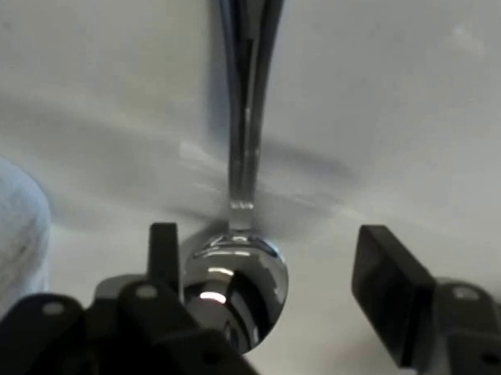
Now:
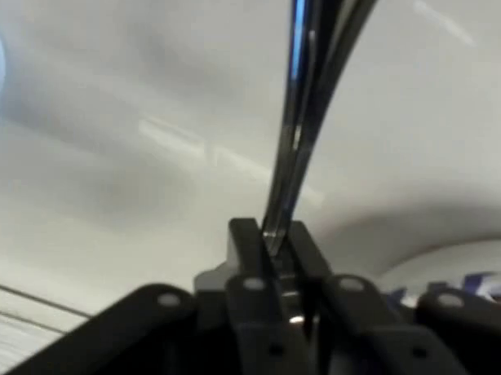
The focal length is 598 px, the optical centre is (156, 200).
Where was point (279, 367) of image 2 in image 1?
on the gripper
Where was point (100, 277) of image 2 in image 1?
out of view
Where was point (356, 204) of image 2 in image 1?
hidden
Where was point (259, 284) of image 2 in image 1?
on the gripper
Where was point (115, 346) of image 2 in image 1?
on the gripper
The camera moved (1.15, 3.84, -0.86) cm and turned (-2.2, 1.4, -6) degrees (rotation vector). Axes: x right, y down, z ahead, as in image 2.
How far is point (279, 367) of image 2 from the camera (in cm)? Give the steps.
In image 1: it moves with the camera, so can't triangulate
Estimated depth ≈ 9.4 cm
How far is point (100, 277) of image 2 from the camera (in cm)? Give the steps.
In image 1: out of view, so can't triangulate
Estimated depth ≈ 31.9 cm
